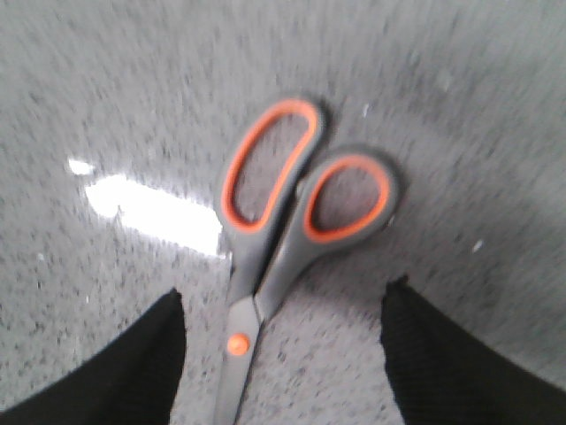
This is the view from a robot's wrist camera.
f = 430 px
Prompt: what is distance of the spot at (x=80, y=35) to the camera
Tell me briefly.
Response: Maybe 8.1 inches.

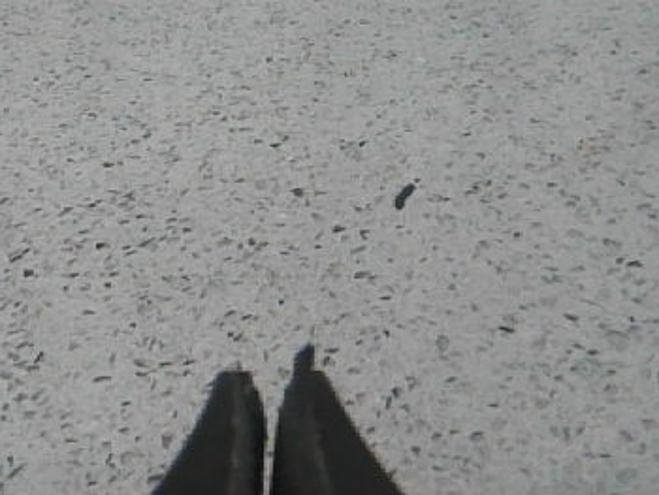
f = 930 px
Prompt: what is distance of the spot at (x=170, y=104) to the camera
Tell me briefly.
Response: Maybe 10.5 inches.

